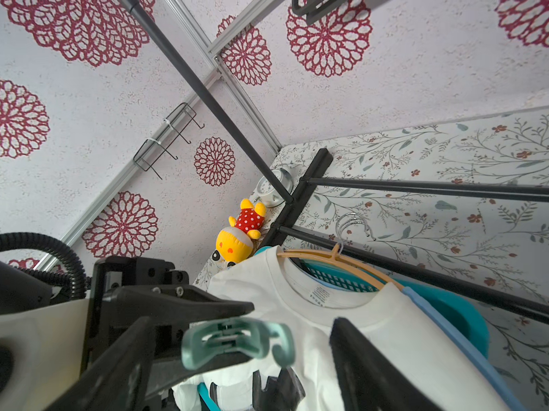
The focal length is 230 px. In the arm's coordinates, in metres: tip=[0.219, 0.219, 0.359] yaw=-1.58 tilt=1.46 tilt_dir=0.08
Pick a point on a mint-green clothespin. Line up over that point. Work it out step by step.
Mint-green clothespin: pixel (217, 337)
Spot straight below the gripper: below the picture
Error right in the picture ≈ -0.030 m
Error up in the picture ≈ 0.013 m
Picture right, in the arm's axes = (cos(yaw), sin(yaw)) = (cos(-1.58), sin(-1.58)) = (-0.009, -1.000)
Picture up, in the arm's axes = (-sin(yaw), cos(yaw)) = (1.000, -0.009)
Move = error right × picture right + error up × picture up = -0.030 × (-0.009, -1.000) + 0.013 × (1.000, -0.009) = (0.013, 0.030) m
Target = tip + move = (0.219, 0.219) + (0.013, 0.030) = (0.232, 0.249) m
Distance to move = √(0.013² + 0.030²) = 0.033 m
Lined up already (within 0.02 m)? 0.033 ≥ 0.02, so no
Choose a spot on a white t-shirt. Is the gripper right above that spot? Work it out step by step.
White t-shirt: pixel (384, 314)
Spot straight below the gripper: below the picture
Error right in the picture ≈ 0.026 m
Error up in the picture ≈ 0.094 m
Picture right, in the arm's axes = (cos(yaw), sin(yaw)) = (cos(-1.58), sin(-1.58)) = (-0.009, -1.000)
Picture up, in the arm's axes = (-sin(yaw), cos(yaw)) = (1.000, -0.009)
Move = error right × picture right + error up × picture up = 0.026 × (-0.009, -1.000) + 0.094 × (1.000, -0.009) = (0.094, -0.027) m
Target = tip + move = (0.219, 0.219) + (0.094, -0.027) = (0.313, 0.192) m
Distance to move = √(0.094² + (-0.027)²) = 0.098 m
Lined up (within 0.02 m)? 0.098 ≥ 0.02, so no
